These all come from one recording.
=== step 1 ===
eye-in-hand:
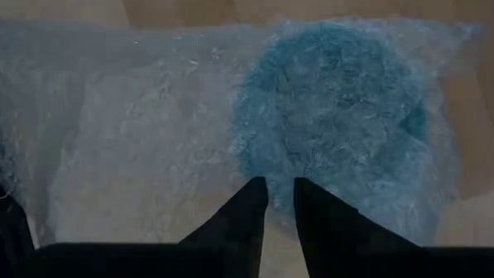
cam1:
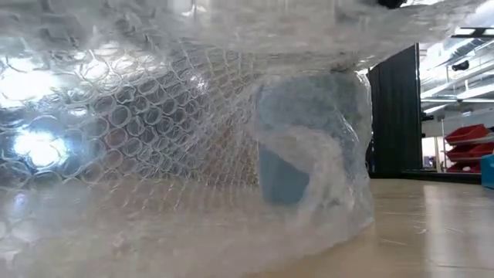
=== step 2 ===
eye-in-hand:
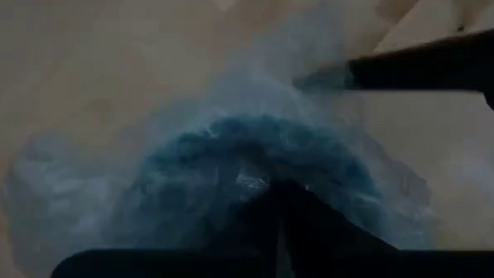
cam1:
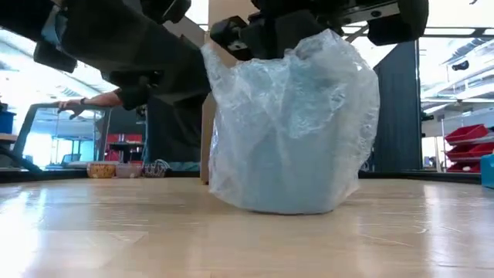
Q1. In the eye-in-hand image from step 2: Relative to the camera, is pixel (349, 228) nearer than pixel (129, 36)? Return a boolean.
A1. True

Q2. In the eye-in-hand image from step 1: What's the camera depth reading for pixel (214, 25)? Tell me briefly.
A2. The camera is 9.0 inches from pixel (214, 25).

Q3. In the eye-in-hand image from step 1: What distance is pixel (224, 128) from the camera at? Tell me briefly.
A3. 8.6 inches, roughly.

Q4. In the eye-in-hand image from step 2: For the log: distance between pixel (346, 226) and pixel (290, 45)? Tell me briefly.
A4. They're about 5.7 inches apart.

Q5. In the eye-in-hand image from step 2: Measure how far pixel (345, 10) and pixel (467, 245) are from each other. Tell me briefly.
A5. Best guess: 8.3 inches.

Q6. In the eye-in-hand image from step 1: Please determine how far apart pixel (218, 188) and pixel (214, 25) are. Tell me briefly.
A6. Roughly 5.4 inches.

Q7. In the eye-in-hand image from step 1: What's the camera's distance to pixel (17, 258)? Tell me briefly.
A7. I'd estimate 8.2 inches.

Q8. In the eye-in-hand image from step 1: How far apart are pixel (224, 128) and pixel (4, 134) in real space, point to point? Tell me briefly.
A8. 7.0 inches

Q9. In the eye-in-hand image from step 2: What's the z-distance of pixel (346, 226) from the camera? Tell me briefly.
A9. Depth: 2.5 inches.

